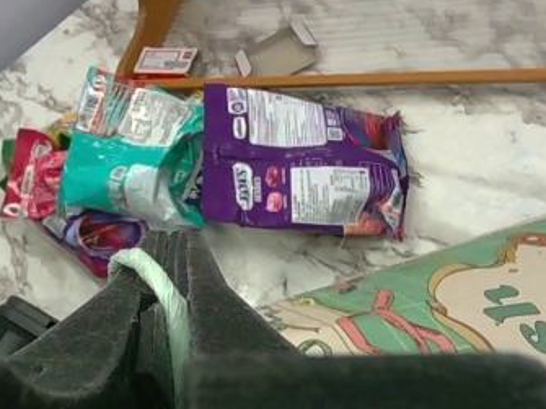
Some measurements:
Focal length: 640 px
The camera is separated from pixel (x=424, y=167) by 54.3 centimetres.
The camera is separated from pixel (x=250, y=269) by 53.6 centimetres.
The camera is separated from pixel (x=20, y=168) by 58.1 centimetres.
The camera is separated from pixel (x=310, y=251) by 53.0 centimetres.
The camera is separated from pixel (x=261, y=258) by 53.9 centimetres.
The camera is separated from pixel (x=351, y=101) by 60.5 centimetres.
